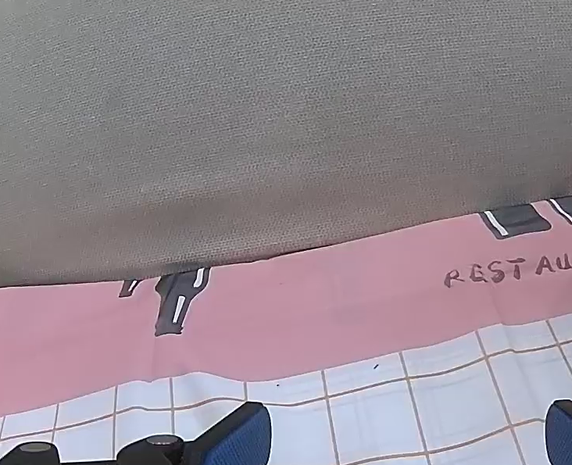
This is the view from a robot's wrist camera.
Say how far point [184, 161] is from point [232, 462].
A. 20 cm
B. 35 cm

B

From the camera, how far is point [281, 345]?
A. 76 cm
B. 9 cm
C. 38 cm
D. 19 cm

C

Camera distance of point [184, 161]?
A. 70 cm
B. 44 cm
C. 28 cm
D. 109 cm

B

Give the depth of point [98, 272] relative to the camera.
A. 48 cm
B. 78 cm

A

Give an estimate of the distance between point [281, 345] and point [236, 306].
A. 5 cm
B. 11 cm

A

